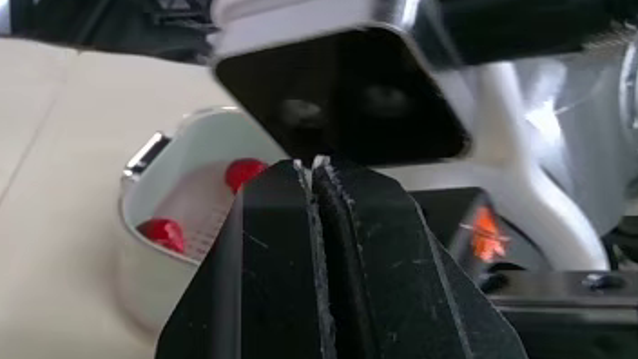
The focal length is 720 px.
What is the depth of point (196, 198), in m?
0.43
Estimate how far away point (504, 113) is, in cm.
14.4
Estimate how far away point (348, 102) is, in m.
0.13
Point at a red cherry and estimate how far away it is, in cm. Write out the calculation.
Pixel: (165, 232)
Edges: (145, 222), (184, 242)
Size in the image = √((184 − 145)² + (242 − 222)²) = 44 px
True size ≈ 2.3 cm
Depth = focal length × true size / size in the image = 720 × 2.3 / 44 = 37.6 cm
